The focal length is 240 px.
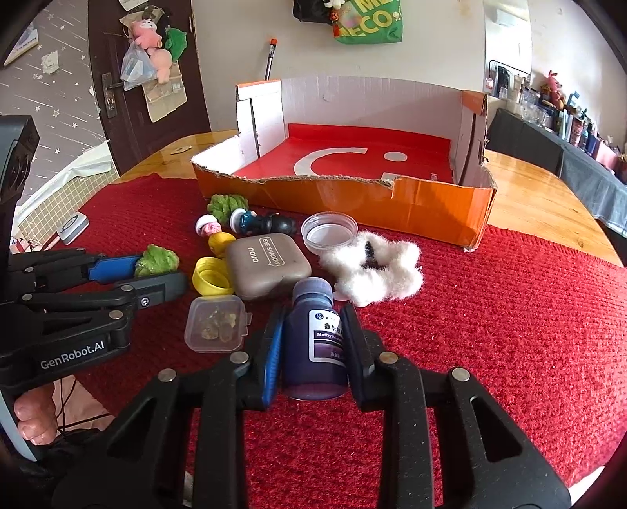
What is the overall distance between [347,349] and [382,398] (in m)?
0.027

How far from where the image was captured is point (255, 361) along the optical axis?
0.246 ft

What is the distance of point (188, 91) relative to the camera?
1.199 meters

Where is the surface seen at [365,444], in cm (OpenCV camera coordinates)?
(2.4, 8.6, 7.9)

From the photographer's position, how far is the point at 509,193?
23.5 cm

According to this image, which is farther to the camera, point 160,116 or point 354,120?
point 160,116

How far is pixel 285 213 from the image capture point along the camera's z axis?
0.203m

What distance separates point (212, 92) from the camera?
1.320 meters

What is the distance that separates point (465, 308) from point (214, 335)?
0.148 meters

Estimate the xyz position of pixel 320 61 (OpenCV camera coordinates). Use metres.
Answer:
(0.047, -1.024, 1.018)

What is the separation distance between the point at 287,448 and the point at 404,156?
1.073ft

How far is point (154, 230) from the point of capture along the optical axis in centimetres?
21.3

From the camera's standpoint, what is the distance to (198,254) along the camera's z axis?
7.08 inches

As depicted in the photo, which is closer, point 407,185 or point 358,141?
point 407,185

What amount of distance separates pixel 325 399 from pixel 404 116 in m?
0.326

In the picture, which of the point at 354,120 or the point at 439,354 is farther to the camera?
the point at 354,120

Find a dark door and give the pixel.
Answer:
(114, 51)

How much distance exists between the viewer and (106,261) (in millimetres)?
119
